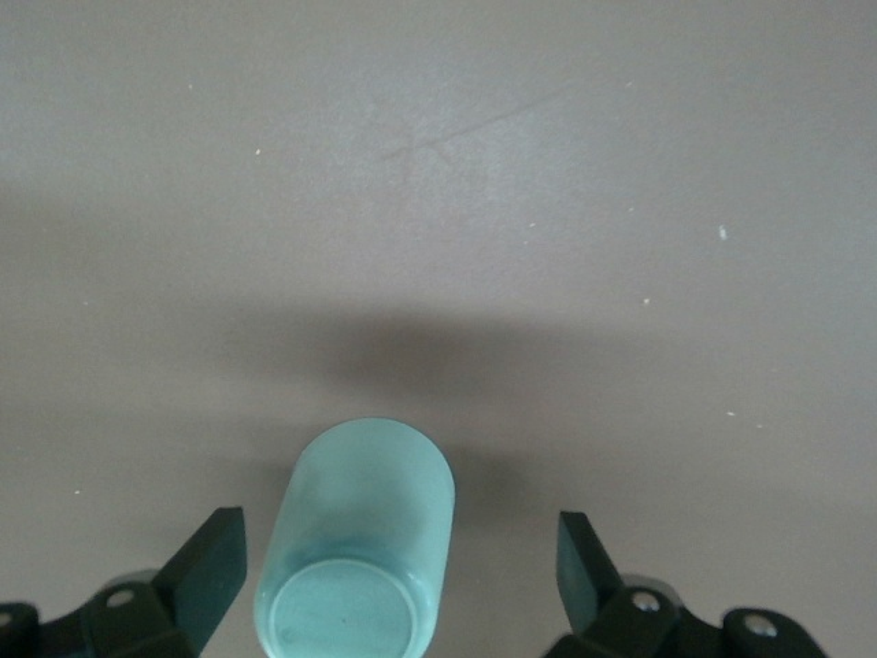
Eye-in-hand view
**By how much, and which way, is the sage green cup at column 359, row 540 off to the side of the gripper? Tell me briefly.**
About 1.3 cm left.

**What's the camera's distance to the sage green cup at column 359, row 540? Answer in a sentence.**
That's 15.2 cm.

